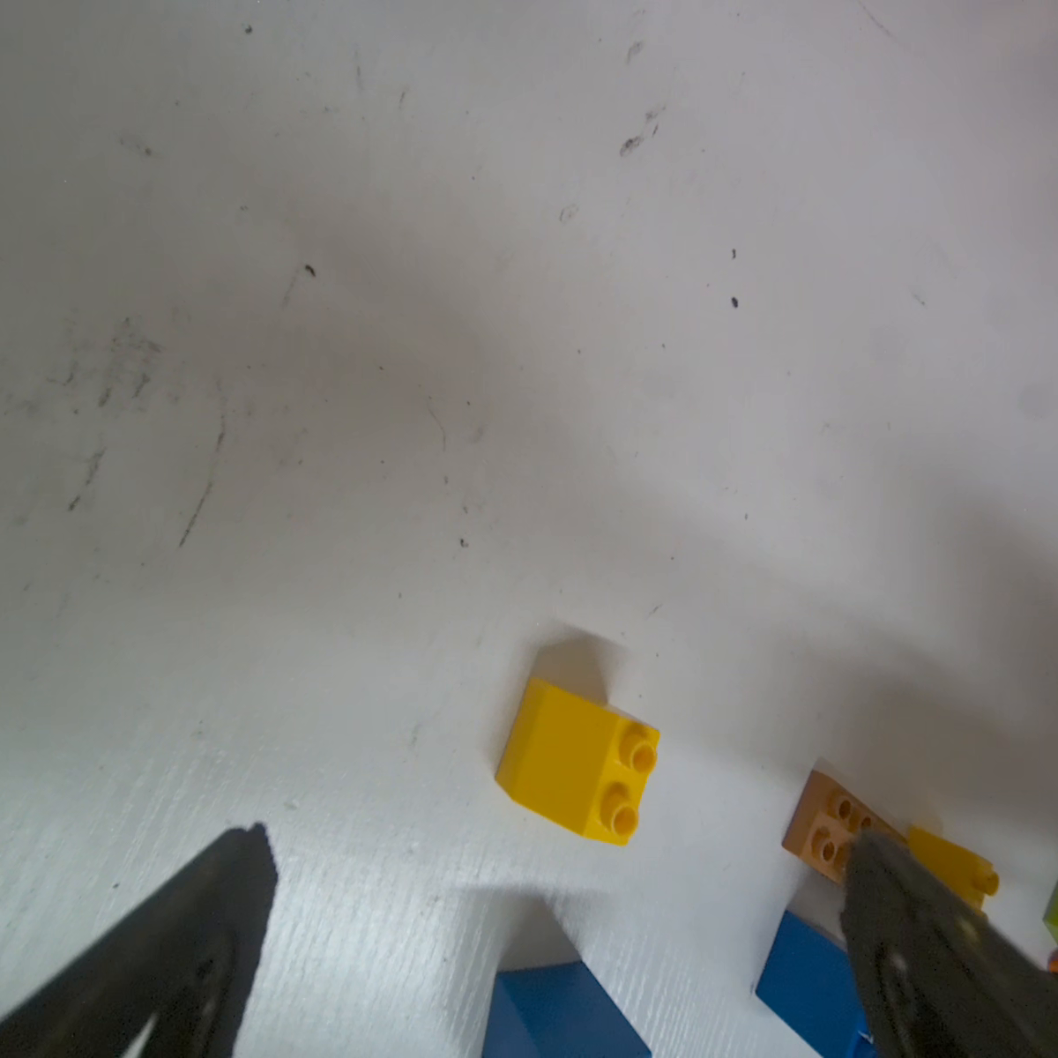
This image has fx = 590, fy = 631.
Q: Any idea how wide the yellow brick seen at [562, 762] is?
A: 4.1 centimetres, roughly.
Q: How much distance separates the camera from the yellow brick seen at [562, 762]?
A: About 16.4 centimetres.
